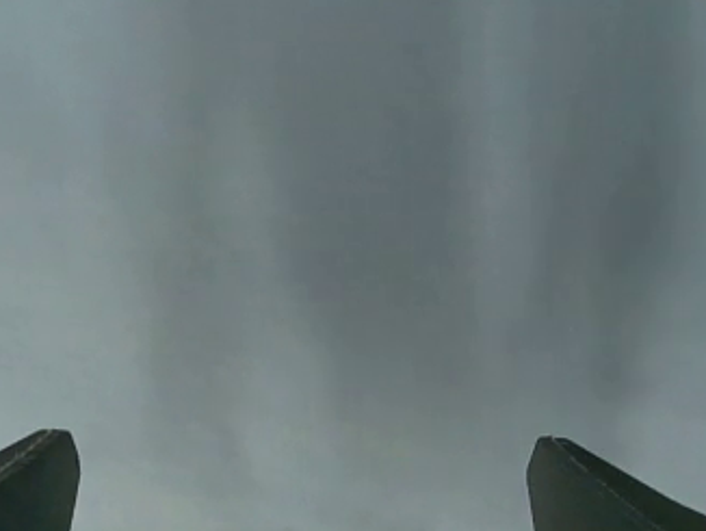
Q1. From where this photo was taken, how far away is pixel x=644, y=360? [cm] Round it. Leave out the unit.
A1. 16

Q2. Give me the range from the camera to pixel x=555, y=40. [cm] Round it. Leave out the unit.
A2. 15

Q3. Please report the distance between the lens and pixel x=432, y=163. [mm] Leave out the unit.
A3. 161

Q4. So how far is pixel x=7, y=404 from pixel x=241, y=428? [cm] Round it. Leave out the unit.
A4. 6

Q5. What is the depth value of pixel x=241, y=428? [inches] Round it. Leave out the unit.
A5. 7

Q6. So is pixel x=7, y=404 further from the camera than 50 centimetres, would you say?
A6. no

